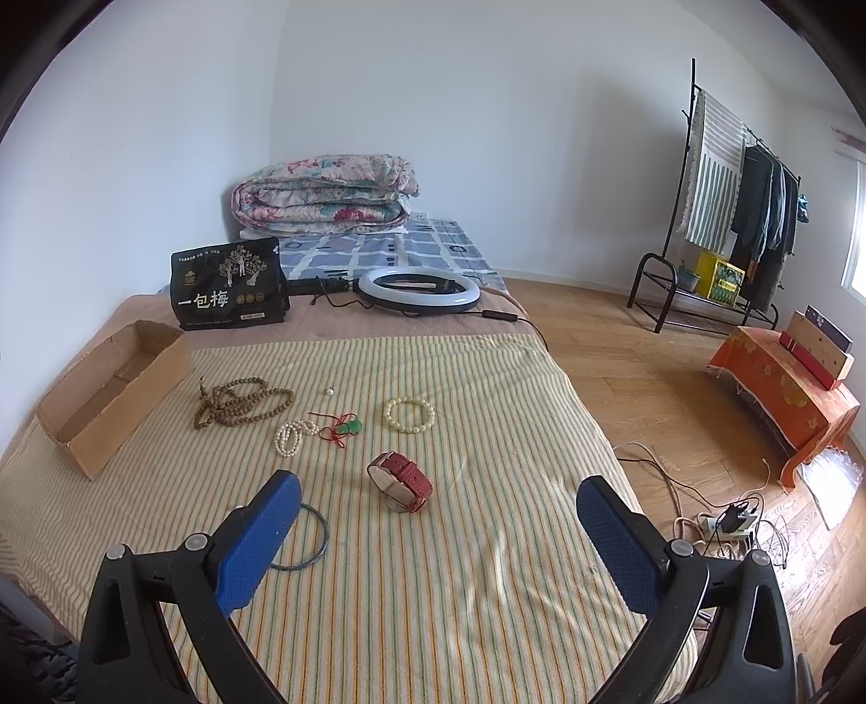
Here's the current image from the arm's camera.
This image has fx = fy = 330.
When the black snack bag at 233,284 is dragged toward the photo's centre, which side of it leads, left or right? Right.
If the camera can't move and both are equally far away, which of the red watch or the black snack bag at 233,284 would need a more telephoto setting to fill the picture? The red watch.
